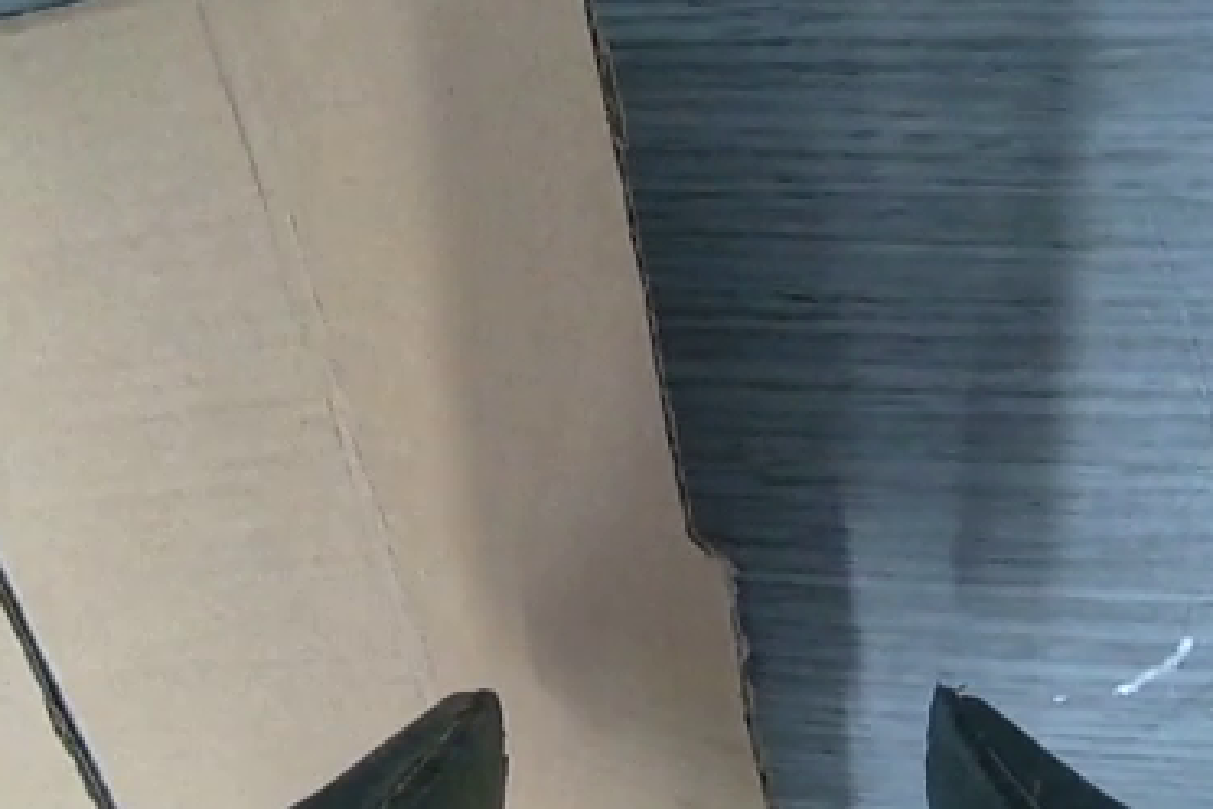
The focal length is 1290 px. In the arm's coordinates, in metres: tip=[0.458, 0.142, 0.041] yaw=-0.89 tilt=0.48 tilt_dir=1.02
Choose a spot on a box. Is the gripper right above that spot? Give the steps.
Box: pixel (187, 412)
Going straight down, the gripper lands at: (737, 618)
Error right in the image ≈ -0.074 m
Error up in the image ≈ 0.025 m
Image right, in the arm's axes = (cos(yaw), sin(yaw)) = (cos(-0.89), sin(-0.89)) = (0.629, -0.777)
Image up, in the arm's axes = (-sin(yaw), cos(yaw)) = (0.777, 0.629)
Move = error right · image right + error up · image up = -0.074 · (0.629, -0.777) + 0.025 · (0.777, 0.629) = (-0.027, 0.073) m
Target = tip + move = (0.458, 0.142) + (-0.027, 0.073) = (0.431, 0.215) m
Distance to move = √((-0.027)² + 0.073²) = 0.078 m
Lined up (within 0.02 m)? 0.078 ≥ 0.02, so no
